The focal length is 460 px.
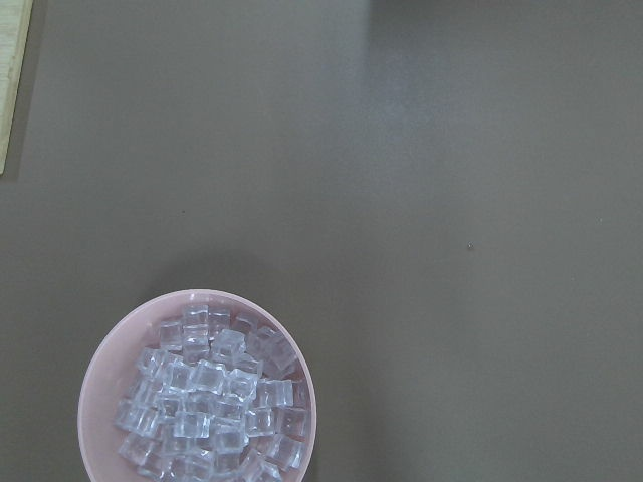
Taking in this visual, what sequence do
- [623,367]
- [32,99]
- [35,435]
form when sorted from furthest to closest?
[32,99] > [35,435] > [623,367]

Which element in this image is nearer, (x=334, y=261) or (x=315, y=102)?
(x=334, y=261)

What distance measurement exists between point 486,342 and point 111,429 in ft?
1.153

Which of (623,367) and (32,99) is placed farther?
(32,99)

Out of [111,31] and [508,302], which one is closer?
[508,302]

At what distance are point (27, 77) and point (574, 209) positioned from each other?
632mm

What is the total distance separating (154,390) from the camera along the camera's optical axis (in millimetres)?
412

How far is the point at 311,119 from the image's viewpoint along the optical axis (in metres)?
0.502

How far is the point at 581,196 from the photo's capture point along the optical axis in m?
0.453

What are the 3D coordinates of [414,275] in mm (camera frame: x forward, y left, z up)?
(461, -91, -36)

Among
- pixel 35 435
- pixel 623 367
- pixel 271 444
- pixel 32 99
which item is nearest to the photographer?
pixel 271 444

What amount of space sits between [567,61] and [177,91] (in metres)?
0.421

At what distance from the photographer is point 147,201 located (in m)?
0.511

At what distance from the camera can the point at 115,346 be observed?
1.324 ft

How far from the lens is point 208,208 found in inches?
19.72

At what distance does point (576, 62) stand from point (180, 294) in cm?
45.1

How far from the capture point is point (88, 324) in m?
0.497

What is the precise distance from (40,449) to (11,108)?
0.387 metres

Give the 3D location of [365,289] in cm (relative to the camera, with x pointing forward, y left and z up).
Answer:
(46.5, -4.2, -5.0)

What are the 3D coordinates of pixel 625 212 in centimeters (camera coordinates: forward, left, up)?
(44.5, -29.1, 2.6)

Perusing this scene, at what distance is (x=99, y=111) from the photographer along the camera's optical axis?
53.8 cm

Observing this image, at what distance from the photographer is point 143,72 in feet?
1.769

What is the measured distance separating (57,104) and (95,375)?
336 mm
